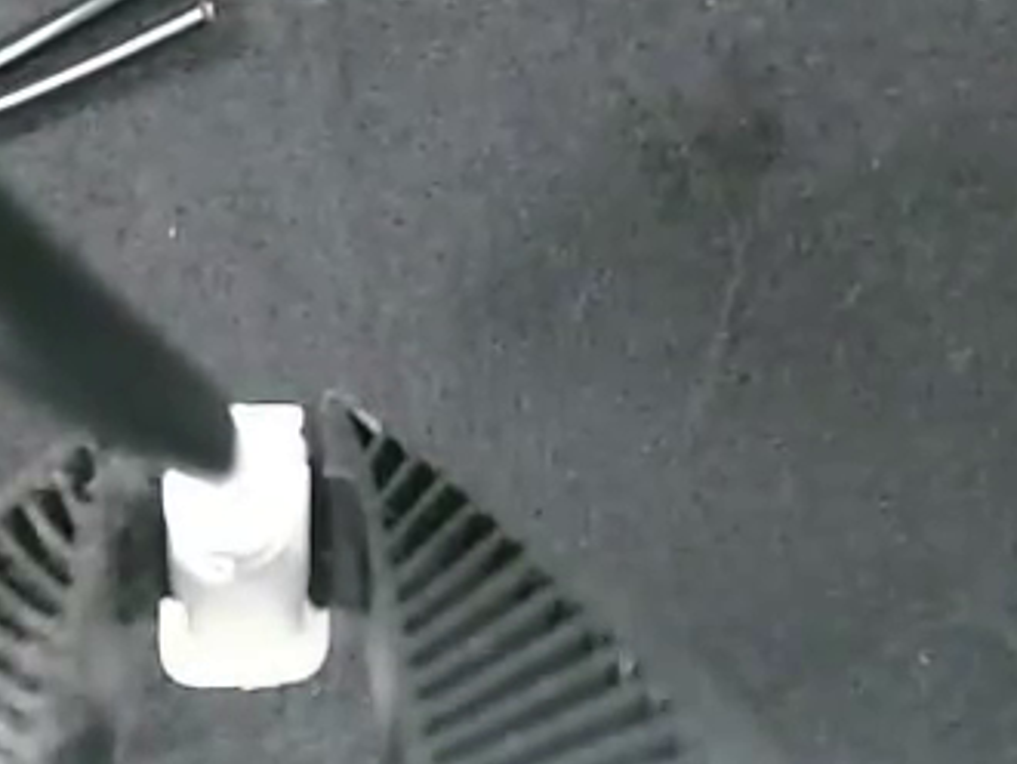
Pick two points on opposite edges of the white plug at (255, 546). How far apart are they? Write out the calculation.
Actual size: about 1.2 cm
Edges: (167, 546), (309, 546)
Size in pixels = 309 - 167 = 142 px
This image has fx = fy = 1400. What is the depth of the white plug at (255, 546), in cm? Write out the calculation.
Distance from the camera = focal length * actual size / size in pixels = 1400 * 1.2 / 142 = 11.8 cm
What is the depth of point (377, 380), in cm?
18.4
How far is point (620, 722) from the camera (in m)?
0.090
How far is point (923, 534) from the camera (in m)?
0.169
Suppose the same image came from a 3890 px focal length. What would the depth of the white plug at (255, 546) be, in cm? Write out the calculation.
Distance from the camera = focal length * actual size / size in pixels = 3890 * 1.2 / 142 = 32.9 cm
